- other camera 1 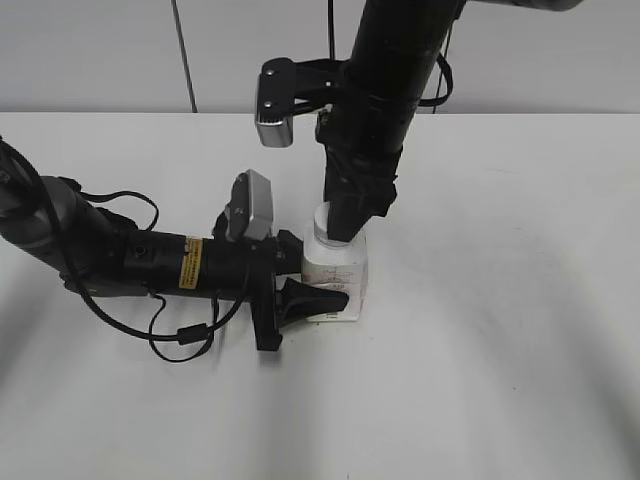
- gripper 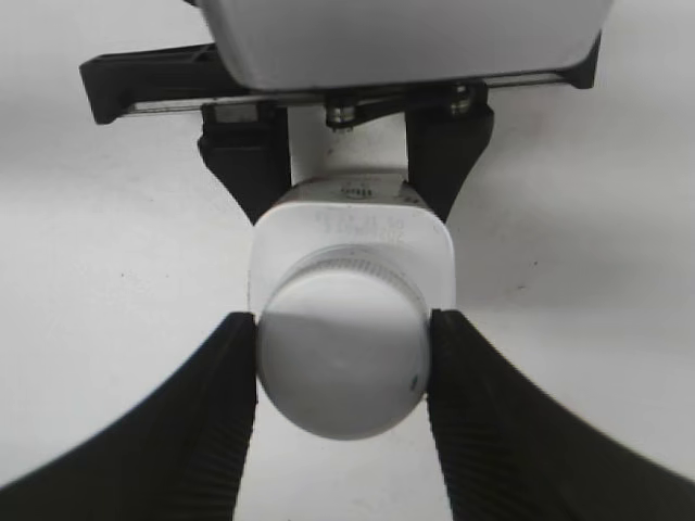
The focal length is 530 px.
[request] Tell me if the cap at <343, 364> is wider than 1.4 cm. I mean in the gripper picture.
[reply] Yes.
